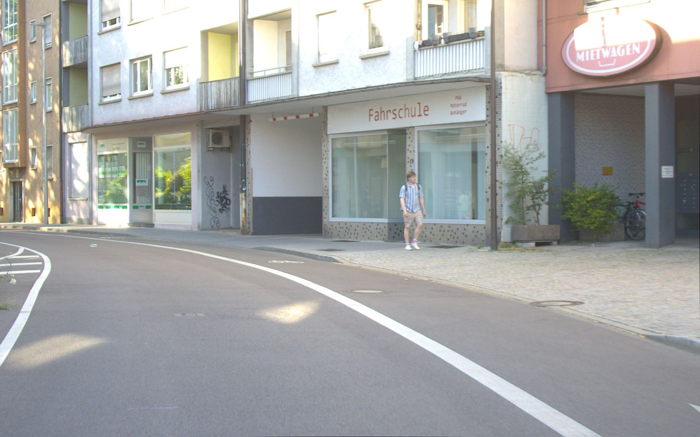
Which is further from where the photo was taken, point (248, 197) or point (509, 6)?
point (248, 197)

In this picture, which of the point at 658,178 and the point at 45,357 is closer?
the point at 45,357

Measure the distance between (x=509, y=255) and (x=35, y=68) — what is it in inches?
1453

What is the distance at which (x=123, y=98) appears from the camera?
49.1 meters

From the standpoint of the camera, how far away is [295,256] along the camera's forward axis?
92.5 ft

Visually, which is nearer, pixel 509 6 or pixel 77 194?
pixel 509 6

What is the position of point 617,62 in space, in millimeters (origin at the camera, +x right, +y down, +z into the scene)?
(5924, -3321, 27440)

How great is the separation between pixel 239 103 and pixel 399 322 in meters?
24.2

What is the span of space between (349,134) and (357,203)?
1943 millimetres

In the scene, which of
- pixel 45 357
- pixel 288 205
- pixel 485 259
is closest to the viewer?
pixel 45 357

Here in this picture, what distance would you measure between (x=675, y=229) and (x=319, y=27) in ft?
44.5

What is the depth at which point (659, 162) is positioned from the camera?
2675 cm

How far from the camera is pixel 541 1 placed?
2949cm

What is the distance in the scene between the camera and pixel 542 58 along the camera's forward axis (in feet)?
96.6

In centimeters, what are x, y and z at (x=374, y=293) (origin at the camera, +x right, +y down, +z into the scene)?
(42, 122, 1935)

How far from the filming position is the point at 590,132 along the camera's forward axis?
30028 mm

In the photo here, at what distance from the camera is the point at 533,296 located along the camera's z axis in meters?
19.0

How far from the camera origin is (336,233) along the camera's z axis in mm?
34167

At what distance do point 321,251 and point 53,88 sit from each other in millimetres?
29603

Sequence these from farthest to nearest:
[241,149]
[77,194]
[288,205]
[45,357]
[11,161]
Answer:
[11,161] > [77,194] > [241,149] > [288,205] > [45,357]

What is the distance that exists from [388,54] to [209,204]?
1179 centimetres

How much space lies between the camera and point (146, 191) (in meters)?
47.7

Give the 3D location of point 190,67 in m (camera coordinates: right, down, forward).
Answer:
(-5.77, -5.38, 46.00)
